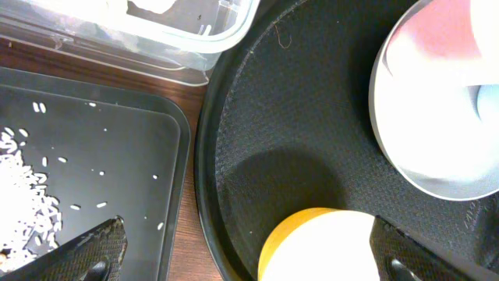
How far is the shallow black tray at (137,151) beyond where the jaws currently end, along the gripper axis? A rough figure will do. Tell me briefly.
Roughly 10 cm ahead of the tips.
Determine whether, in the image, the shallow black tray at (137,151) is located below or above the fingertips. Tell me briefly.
The shallow black tray at (137,151) appears above the fingertips in the image.
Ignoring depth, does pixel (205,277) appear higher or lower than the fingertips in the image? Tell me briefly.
In the image, pixel (205,277) appears lower than the fingertips.
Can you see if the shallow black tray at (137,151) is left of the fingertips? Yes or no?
Yes
